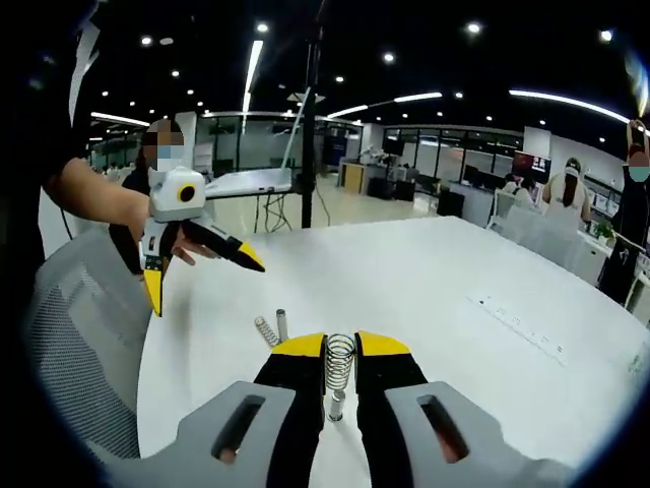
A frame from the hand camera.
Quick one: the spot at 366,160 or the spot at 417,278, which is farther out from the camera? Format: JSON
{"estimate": "spot at 366,160"}
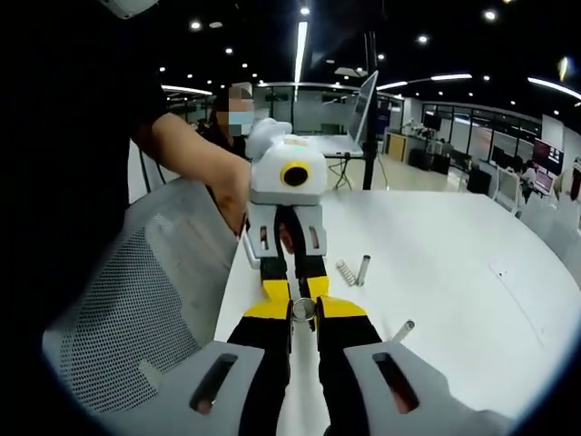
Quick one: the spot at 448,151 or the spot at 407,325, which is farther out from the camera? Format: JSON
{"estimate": "spot at 448,151"}
